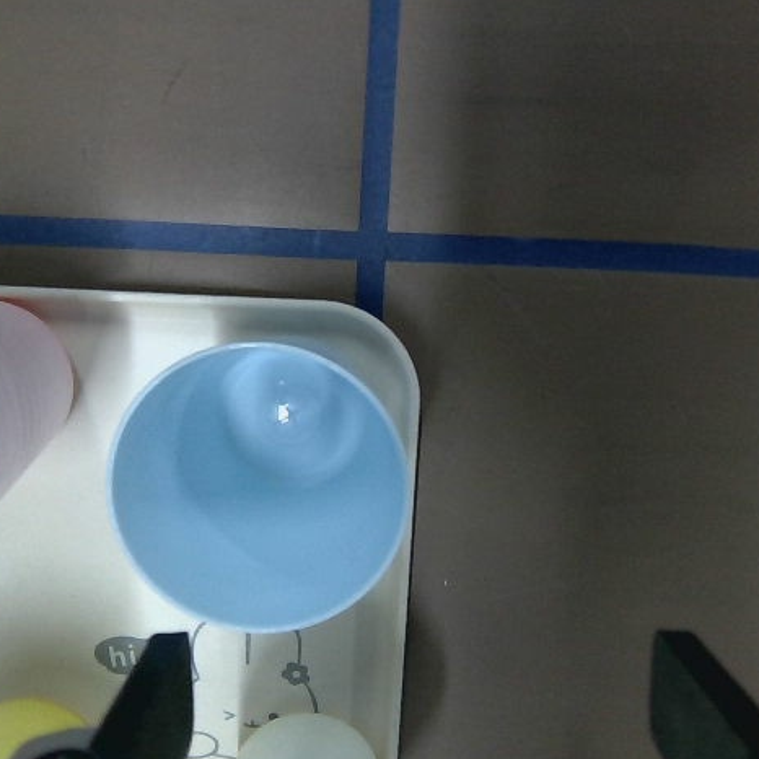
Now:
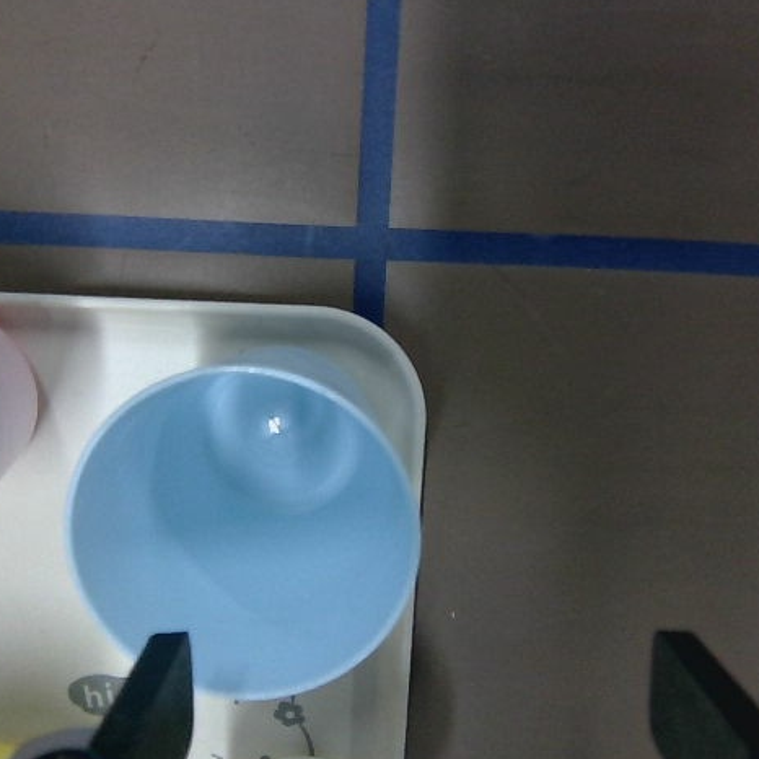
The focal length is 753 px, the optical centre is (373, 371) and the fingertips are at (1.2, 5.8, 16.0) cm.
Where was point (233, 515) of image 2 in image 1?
[249, 485]
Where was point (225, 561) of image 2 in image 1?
[241, 523]
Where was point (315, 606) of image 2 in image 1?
[318, 560]
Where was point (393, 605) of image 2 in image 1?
[386, 553]
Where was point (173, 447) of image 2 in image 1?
[195, 423]
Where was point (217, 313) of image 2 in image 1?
[234, 306]
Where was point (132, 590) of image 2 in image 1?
[161, 544]
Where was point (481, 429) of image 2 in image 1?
[470, 412]
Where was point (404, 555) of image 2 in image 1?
[397, 512]
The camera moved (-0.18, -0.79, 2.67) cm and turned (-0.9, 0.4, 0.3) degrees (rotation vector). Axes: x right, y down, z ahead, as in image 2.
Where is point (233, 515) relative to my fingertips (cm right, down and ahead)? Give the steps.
In image 1: (249, 485)
Lens distortion: small
With the camera's turn undone = (249, 485) rotated by (0.9, -0.4, -0.3) degrees = (244, 474)
Parallax in y = 474 - 515 = -41 px
Pixels from centre = 474 - 371 = 103 px
Depth = (focal length * move down - pixels from centre * move ahead) / parallax = (753 * (-0.79) - 103 * 2.67) / (-41) = (-594.87 - 275.01) / (-41) = -869.88 / (-41) = 21.2 cm
Right of the camera = (x - centre x) * depth / focal length = (233 - 373) * 21.2 / 753 = -3.9 cm
Down from the camera = (y - centre y) * depth / focal length = (515 - 371) * 21.2 / 753 = 4.1 cm
Offset = (right, down, depth) - fingertips = (-3.9, 4.1, 21.2) - (1.2, 5.8, 16.0) = (-5.1, -1.7, 5.2) cm
Between the fingers? no
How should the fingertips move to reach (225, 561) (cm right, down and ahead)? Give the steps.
In image 1: (241, 523)
Lens distortion: small
With the camera's turn undone = (241, 523) rotated by (0.9, -0.4, -0.3) degrees = (237, 512)
Parallax in y = 512 - 561 = -49 px
Pixels from centre = 512 - 371 = 141 px
Depth = (focal length * move down - pixels from centre * move ahead) / parallax = (753 * (-0.79) - 141 * 2.67) / (-49) = (-594.87 - 376.47) / (-49) = -971.34 / (-49) = 19.8 cm
Right of the camera = (x - centre x) * depth / focal length = (225 - 373) * 19.8 / 753 = -3.9 cm
Down from the camera = (y - centre y) * depth / focal length = (561 - 371) * 19.8 / 753 = 5.0 cm
Offset = (right, down, depth) - fingertips = (-3.9, 5.0, 19.8) - (1.2, 5.8, 16.0) = (-5.1, -0.8, 3.8) cm
Between the fingers? no
